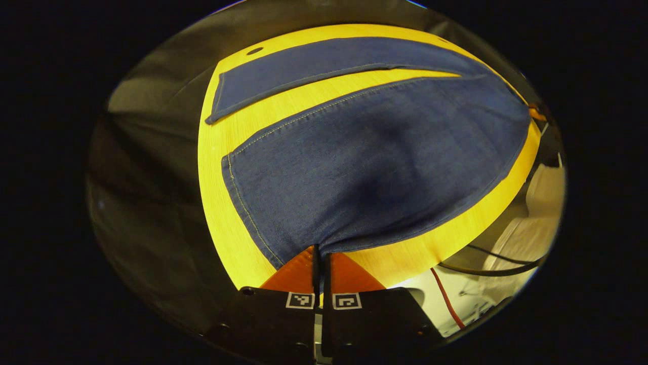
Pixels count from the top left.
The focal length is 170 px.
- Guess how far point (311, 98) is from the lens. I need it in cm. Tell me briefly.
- The depth is 17.4 centimetres.
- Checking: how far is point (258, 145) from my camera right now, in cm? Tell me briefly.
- Close to 16.2 centimetres.
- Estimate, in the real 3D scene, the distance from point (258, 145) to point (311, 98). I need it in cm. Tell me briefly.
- Roughly 9.2 centimetres.
